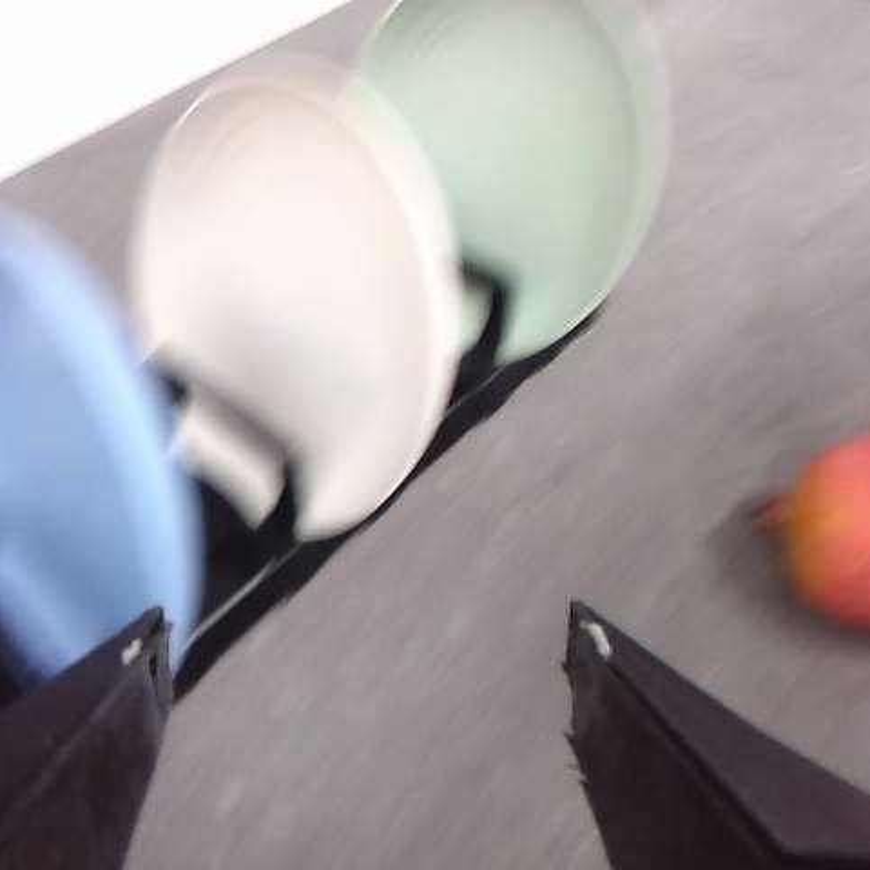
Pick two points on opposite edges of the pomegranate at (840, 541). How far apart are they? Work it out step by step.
True size ≈ 7.6 cm
Edge pixels: (840, 441), (840, 622)
Size in the image = 622 - 441 = 181 px
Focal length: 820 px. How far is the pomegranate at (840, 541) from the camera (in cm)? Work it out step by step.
Depth = focal length * true size / size in the image = 820 * 7.6 / 181 = 34.4 cm
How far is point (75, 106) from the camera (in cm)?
69.7
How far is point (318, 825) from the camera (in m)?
0.329
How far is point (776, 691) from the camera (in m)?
0.346
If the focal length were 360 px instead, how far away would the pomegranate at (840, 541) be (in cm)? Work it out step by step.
Depth = focal length * true size / size in the image = 360 * 7.6 / 181 = 15.1 cm
